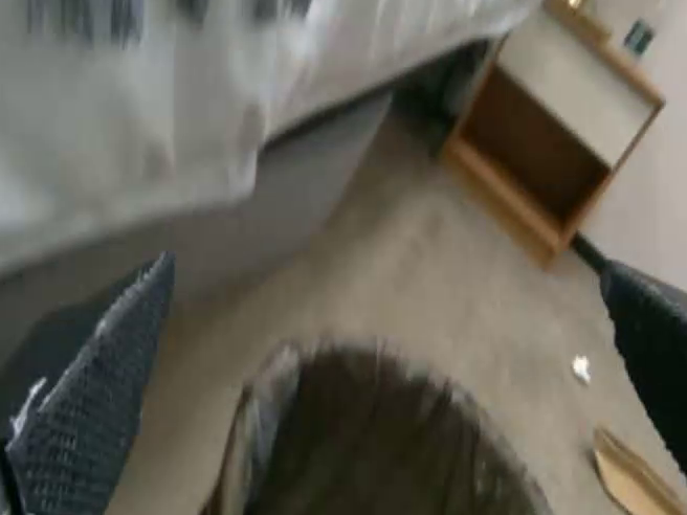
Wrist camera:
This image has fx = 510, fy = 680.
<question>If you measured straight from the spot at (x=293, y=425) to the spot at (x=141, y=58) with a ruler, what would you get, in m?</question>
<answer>0.199</answer>
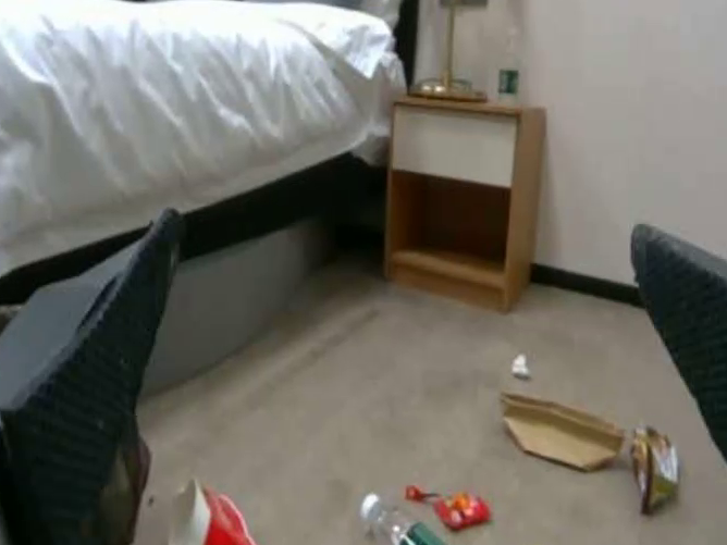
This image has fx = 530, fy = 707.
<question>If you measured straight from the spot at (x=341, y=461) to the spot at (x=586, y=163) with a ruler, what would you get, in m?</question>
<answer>1.066</answer>
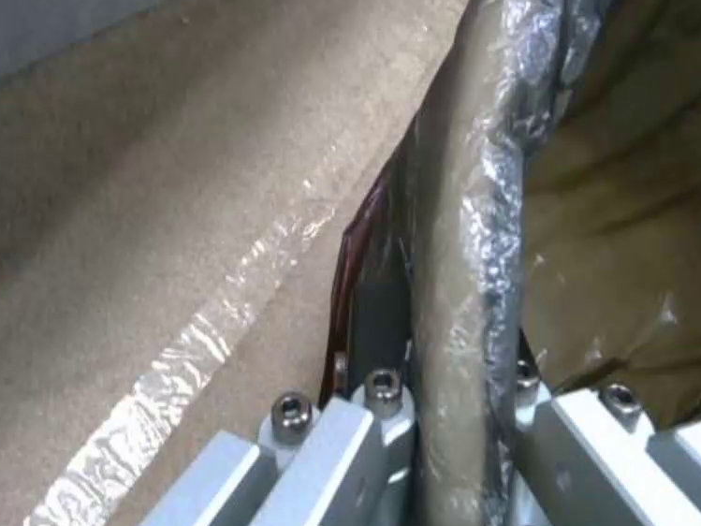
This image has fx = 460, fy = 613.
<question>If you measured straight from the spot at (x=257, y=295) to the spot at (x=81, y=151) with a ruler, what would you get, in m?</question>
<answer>0.170</answer>
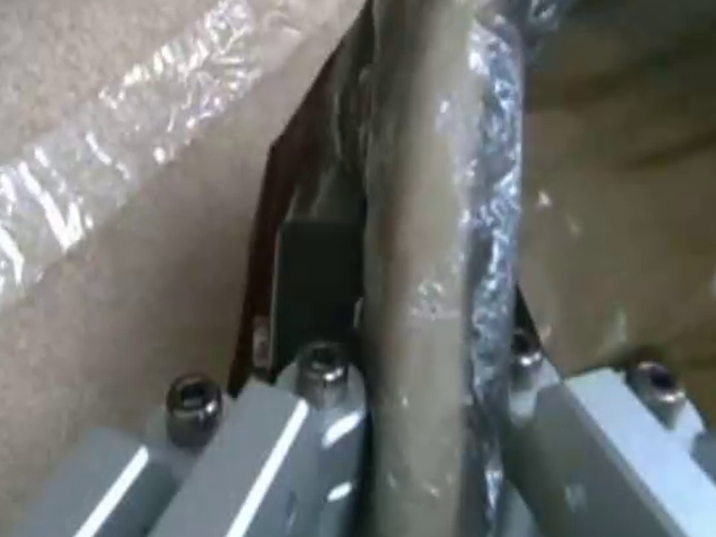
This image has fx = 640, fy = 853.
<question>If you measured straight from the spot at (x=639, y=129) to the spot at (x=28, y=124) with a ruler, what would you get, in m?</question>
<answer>0.249</answer>
